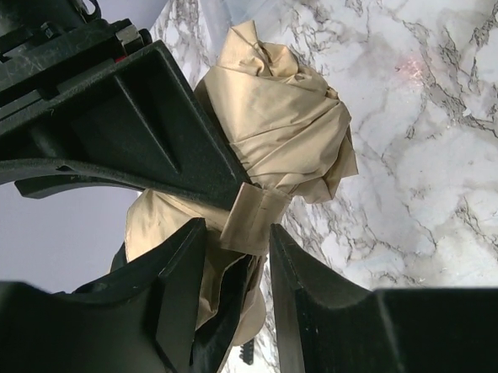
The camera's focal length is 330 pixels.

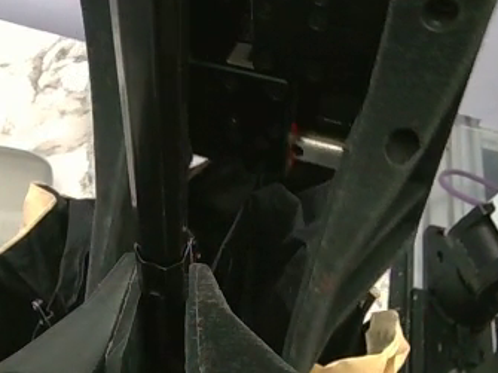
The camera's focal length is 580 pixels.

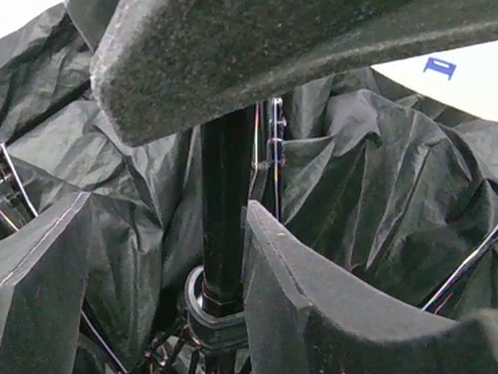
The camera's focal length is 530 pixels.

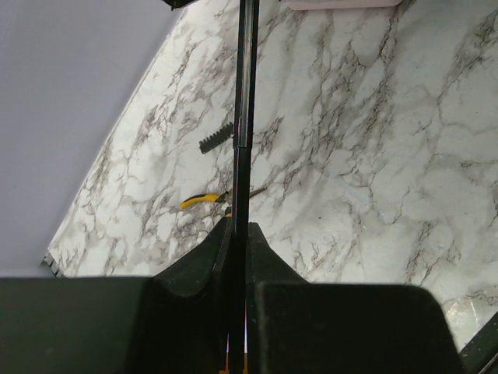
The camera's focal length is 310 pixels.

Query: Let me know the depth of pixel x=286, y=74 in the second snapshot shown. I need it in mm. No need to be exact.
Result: It's 169mm away.
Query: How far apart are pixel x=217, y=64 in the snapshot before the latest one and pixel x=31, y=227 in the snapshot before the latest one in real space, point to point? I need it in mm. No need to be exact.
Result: Roughly 86mm.
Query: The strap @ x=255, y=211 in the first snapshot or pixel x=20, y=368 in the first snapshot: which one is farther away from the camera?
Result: I'd go with the strap @ x=255, y=211 in the first snapshot.
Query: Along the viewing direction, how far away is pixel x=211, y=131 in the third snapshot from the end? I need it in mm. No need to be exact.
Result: 198mm or so.
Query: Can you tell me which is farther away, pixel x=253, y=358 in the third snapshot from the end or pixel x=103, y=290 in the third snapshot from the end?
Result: My answer is pixel x=103, y=290 in the third snapshot from the end.
